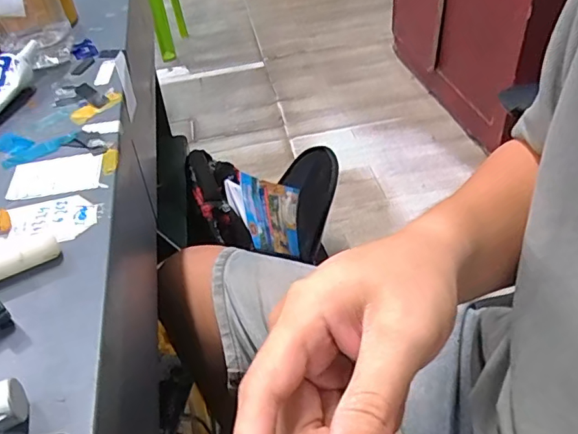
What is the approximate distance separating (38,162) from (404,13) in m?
1.583

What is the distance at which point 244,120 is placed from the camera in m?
1.725

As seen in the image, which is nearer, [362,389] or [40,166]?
[362,389]

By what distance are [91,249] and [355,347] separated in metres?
0.150

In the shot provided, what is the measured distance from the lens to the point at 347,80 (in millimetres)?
1805

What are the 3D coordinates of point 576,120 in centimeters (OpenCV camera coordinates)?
(15.3, -5.2, 29.4)

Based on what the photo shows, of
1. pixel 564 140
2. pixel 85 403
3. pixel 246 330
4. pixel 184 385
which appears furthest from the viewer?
pixel 184 385

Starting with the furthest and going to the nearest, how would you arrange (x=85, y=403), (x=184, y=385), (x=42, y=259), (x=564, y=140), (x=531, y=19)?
(x=531, y=19)
(x=184, y=385)
(x=564, y=140)
(x=42, y=259)
(x=85, y=403)

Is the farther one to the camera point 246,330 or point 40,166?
point 246,330

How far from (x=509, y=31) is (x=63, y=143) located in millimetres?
1229

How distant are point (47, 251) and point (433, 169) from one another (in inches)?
50.67

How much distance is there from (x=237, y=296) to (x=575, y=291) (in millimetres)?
302

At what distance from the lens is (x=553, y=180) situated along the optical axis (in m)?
0.308

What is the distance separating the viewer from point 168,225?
2.957ft

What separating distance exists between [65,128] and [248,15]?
223.5 cm

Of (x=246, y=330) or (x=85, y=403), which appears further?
(x=246, y=330)

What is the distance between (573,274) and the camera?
0.306m

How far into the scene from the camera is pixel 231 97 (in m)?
1.833

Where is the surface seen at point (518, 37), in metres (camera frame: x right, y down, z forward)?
(0.533, -0.422, 1.279)

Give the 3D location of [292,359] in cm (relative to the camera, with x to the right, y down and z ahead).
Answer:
(0.1, 6.2, 21.9)

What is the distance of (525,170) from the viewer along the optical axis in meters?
0.377

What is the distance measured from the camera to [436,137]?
1.540 metres

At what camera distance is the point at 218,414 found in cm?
79.7
